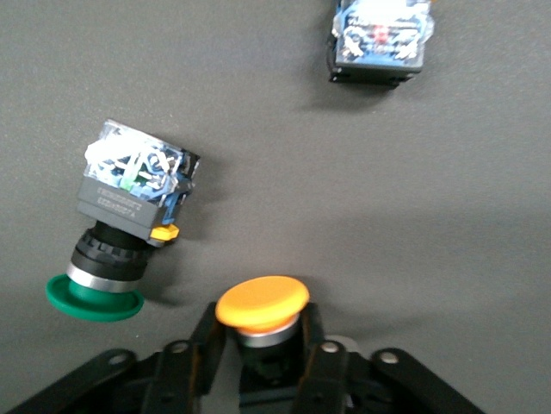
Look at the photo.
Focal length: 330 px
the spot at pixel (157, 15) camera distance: 0.151 m.
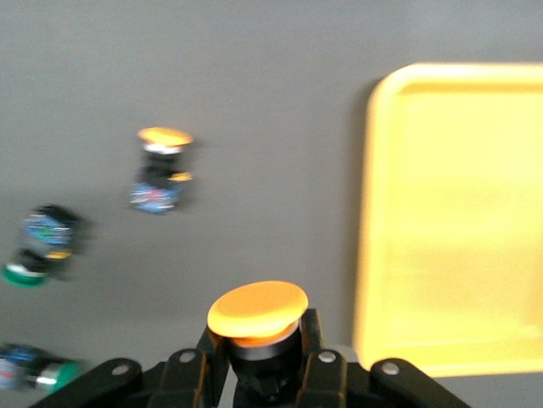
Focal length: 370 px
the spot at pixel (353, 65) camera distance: 0.341 m.
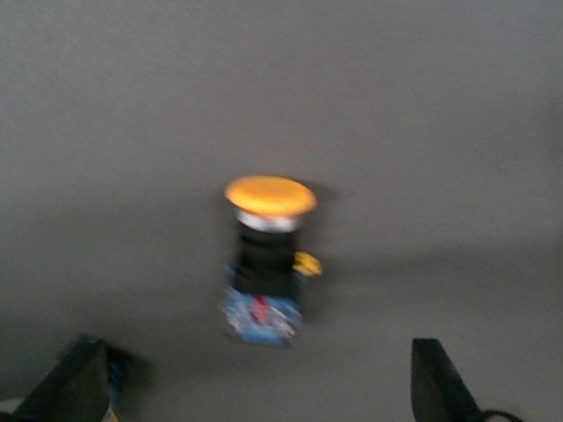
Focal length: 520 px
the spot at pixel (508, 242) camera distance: 0.261 m.
